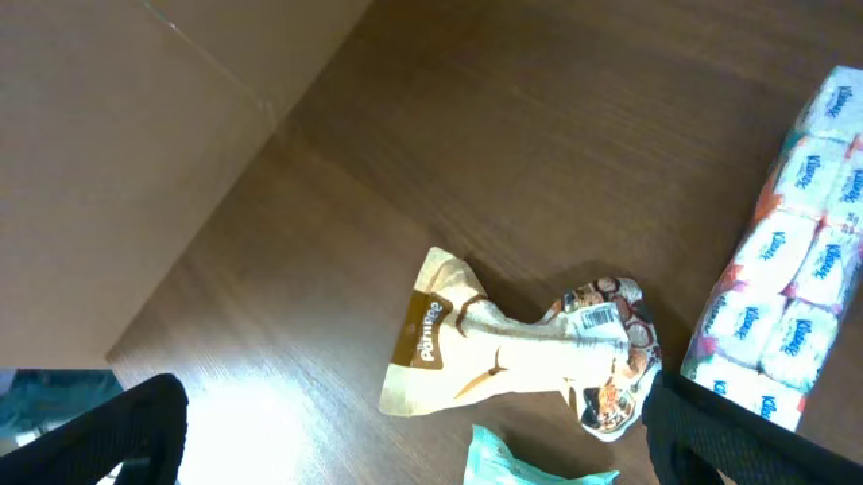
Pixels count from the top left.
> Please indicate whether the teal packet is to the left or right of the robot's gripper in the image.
right
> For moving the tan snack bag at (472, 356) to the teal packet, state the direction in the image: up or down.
down
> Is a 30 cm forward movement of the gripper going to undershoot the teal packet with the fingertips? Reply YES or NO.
NO
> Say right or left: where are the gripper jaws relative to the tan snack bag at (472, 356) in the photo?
left
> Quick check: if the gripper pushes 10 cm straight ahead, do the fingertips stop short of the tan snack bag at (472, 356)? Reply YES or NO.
YES
